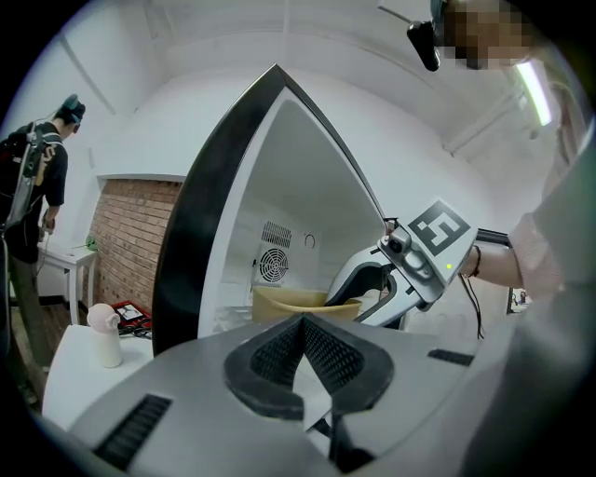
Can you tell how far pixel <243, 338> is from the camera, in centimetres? Close to 6.8 centimetres.
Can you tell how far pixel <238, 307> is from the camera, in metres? Looks like 0.238 metres.
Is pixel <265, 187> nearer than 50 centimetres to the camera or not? yep
